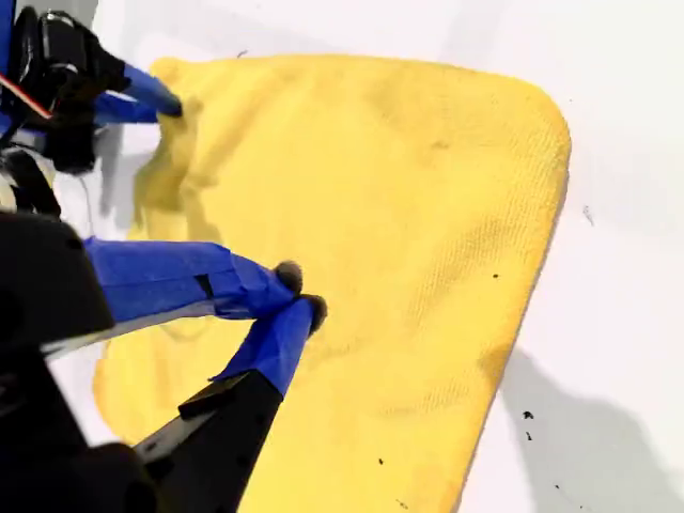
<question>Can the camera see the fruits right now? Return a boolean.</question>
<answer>False</answer>
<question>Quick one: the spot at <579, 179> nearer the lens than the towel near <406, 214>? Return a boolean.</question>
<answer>True</answer>
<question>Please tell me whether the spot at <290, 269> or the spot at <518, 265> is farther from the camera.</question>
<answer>The spot at <518, 265></answer>
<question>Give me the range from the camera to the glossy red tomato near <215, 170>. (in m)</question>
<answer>No glossy red tomato in view</answer>
